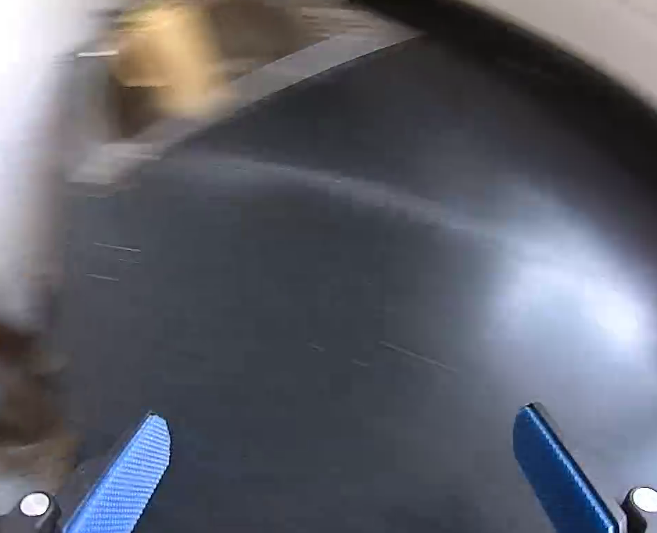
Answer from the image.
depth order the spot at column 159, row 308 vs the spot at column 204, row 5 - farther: the spot at column 204, row 5
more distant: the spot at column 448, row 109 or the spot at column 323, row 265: the spot at column 448, row 109
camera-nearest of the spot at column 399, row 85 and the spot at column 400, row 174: the spot at column 400, row 174
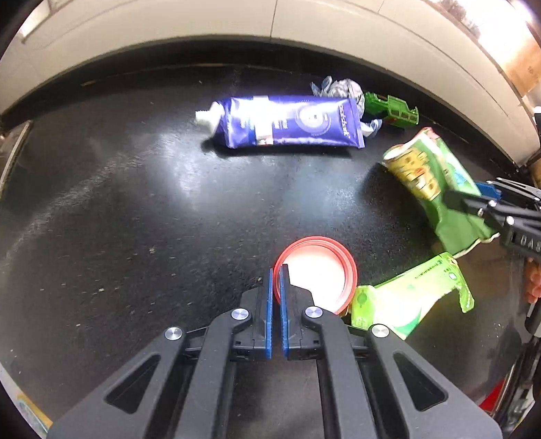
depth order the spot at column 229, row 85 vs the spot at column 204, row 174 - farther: the spot at column 229, row 85
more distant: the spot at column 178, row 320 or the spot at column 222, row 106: the spot at column 222, row 106
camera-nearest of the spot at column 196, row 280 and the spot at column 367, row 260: the spot at column 196, row 280
